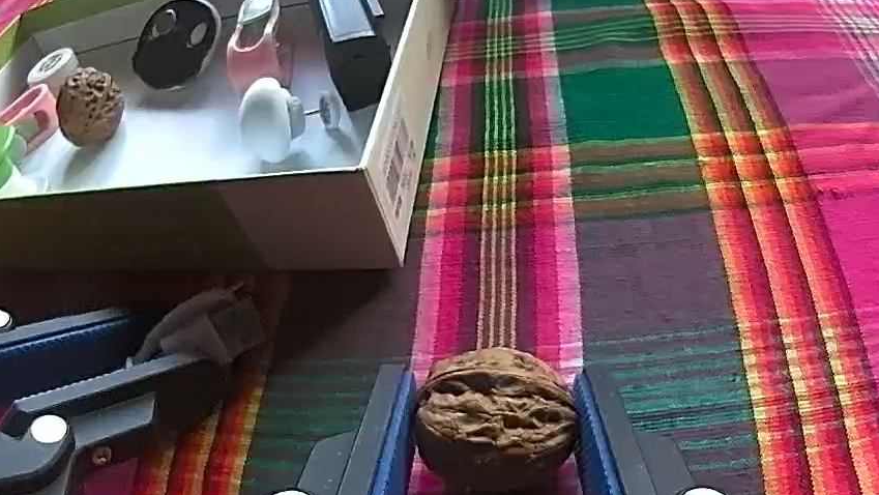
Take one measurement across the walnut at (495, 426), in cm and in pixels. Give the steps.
Actual span ≈ 2.6 cm
Edges: (495, 348), (495, 490)
Span in the image = 490 − 348 = 142 px
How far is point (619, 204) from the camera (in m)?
0.17
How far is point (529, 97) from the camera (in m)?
0.20
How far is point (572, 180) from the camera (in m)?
0.17
